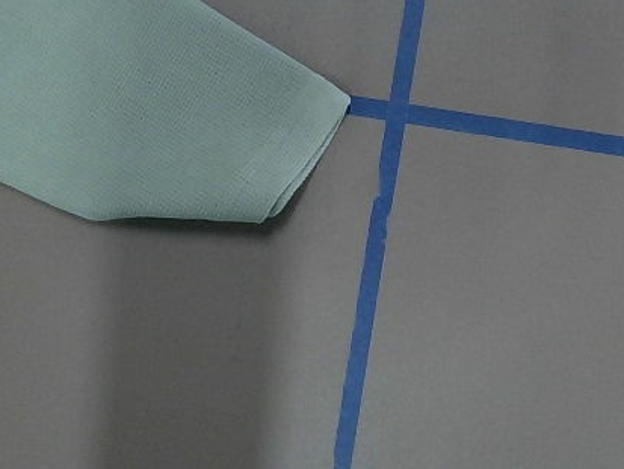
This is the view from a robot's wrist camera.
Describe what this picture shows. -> A folded pale green cloth lies at the upper left over a plain grey surface marked with crossing strips of blue tape.
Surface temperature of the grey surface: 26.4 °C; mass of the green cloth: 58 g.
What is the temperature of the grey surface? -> 26.4 °C
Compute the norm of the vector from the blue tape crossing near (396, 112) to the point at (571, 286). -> 128 millimeters.
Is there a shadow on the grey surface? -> Yes, there is.
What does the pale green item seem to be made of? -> Woven fabric
